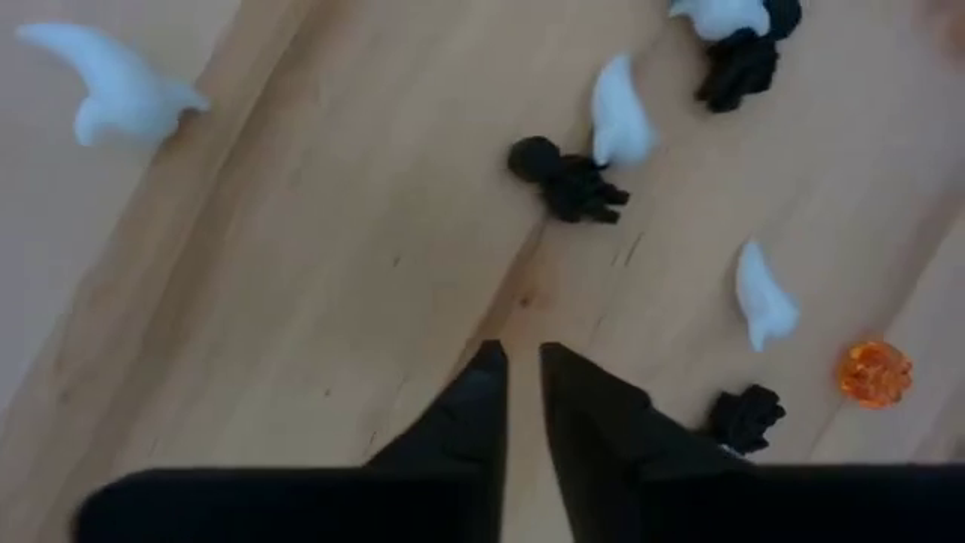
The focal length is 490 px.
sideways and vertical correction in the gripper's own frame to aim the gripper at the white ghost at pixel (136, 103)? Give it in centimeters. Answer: 9.0 centimeters left, then 5.5 centimeters up
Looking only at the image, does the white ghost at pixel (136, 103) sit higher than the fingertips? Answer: yes
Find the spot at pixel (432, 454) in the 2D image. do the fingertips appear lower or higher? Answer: higher
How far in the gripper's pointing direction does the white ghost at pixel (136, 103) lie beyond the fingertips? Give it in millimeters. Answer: approximately 21 millimeters
